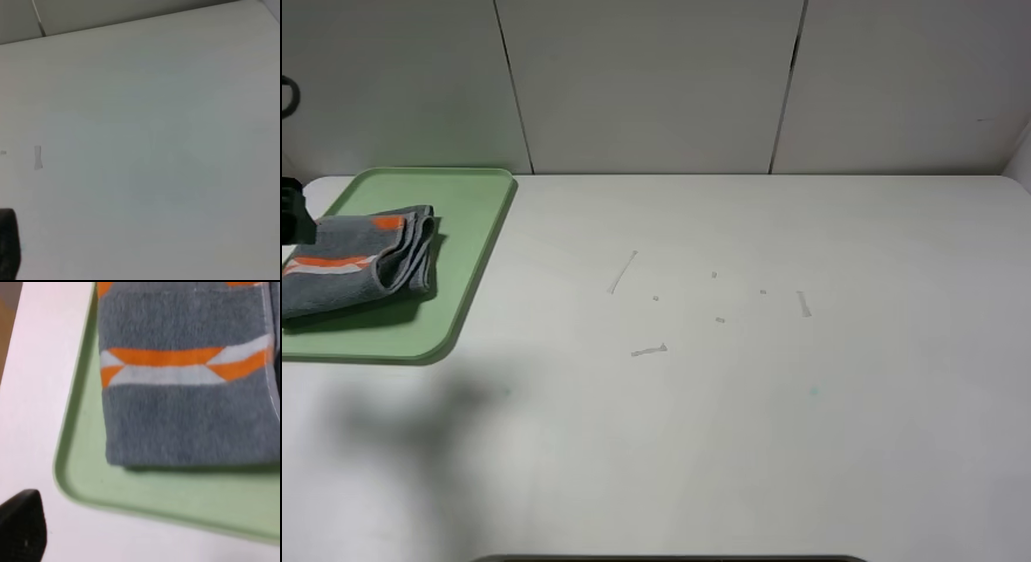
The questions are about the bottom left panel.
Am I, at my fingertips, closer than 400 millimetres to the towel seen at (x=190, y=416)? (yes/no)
Yes.
